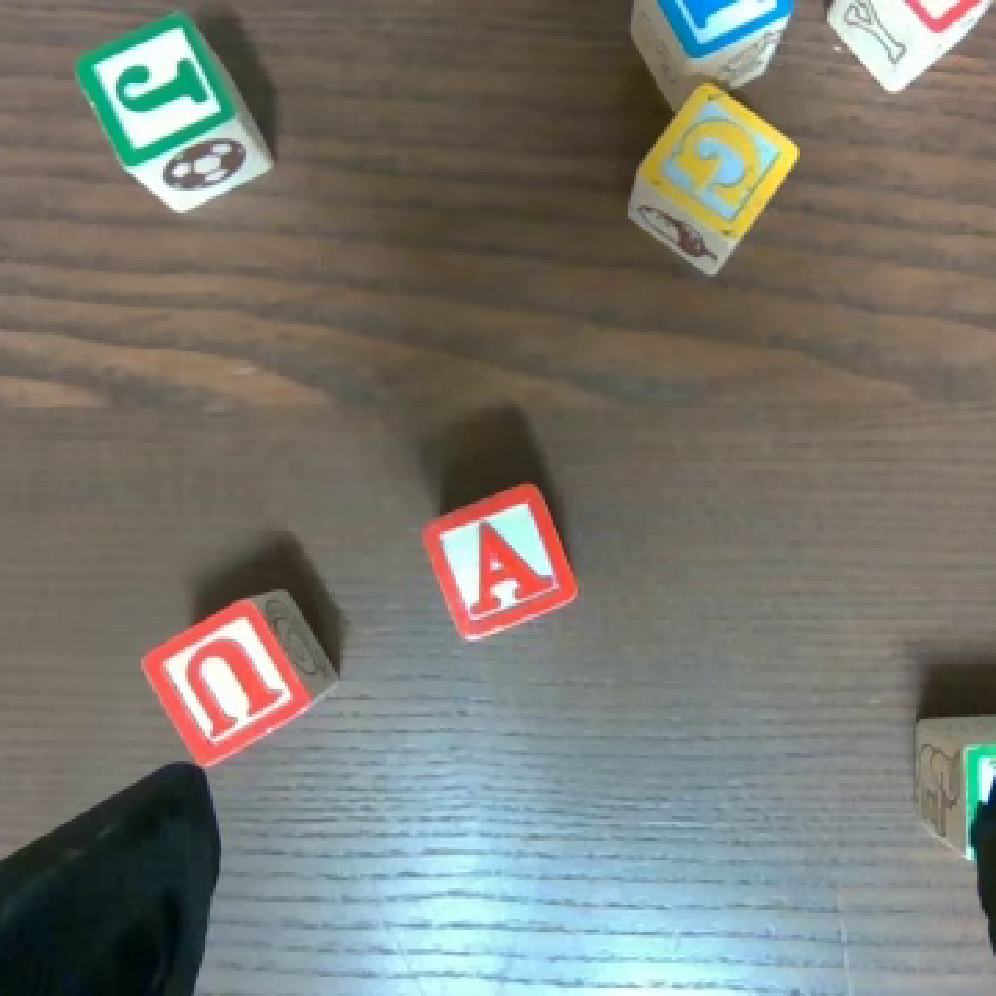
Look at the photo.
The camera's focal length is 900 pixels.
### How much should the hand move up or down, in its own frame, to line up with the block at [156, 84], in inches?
Up: 2.7 inches

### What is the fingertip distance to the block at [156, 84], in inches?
Around 8.1 inches

